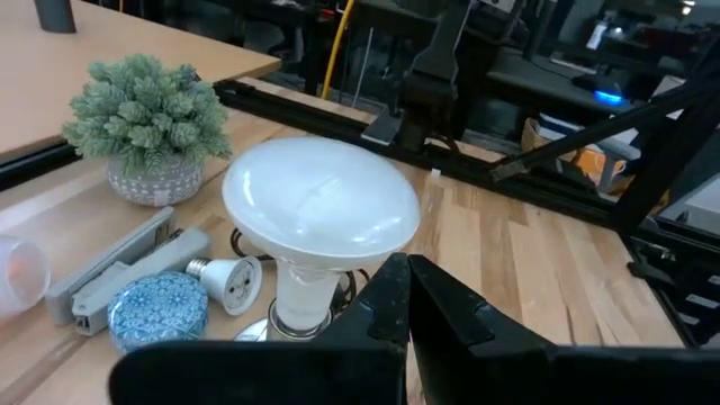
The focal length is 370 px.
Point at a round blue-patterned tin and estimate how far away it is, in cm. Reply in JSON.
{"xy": [159, 307], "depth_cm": 24.5}
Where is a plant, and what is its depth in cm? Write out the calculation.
Location: (151, 116)
Edge pixels: (130, 56), (154, 172)
Size in pixels = sqrt((154 - 130)^2 + (172 - 56)^2) = 118 px
Actual size: about 10.5 cm
Distance from the camera = focal length * actual size / size in pixels = 370 * 10.5 / 118 = 32.9 cm
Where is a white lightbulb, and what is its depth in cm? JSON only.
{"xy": [321, 200], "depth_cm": 15.9}
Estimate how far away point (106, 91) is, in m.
0.300
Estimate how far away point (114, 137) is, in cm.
31.4
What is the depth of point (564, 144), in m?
0.534
